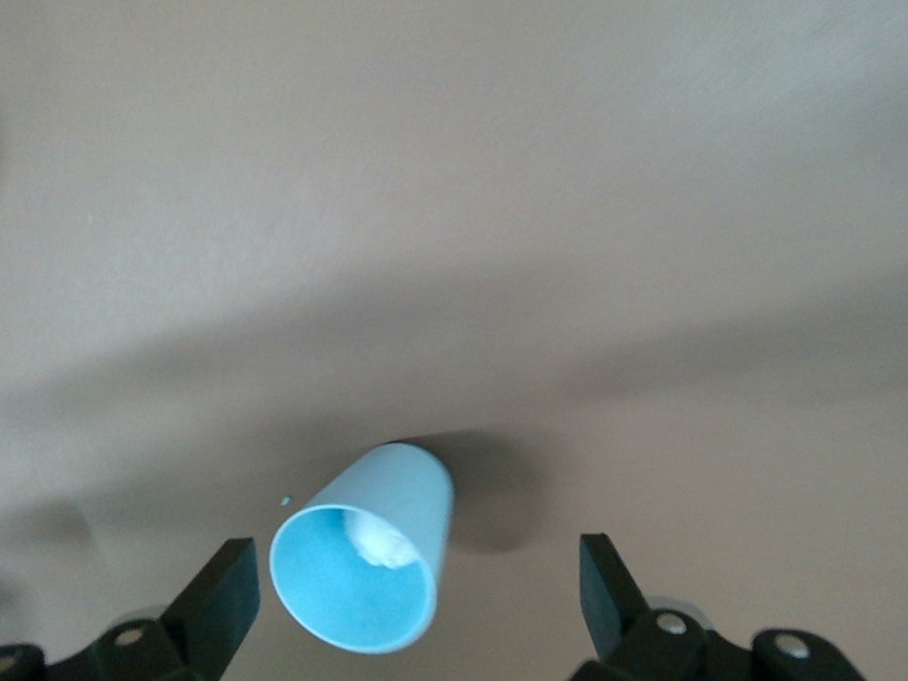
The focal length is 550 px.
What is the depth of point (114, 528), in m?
0.374
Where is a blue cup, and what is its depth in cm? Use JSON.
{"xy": [358, 559], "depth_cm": 27.6}
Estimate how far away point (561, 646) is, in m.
0.323
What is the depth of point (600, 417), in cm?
28.0
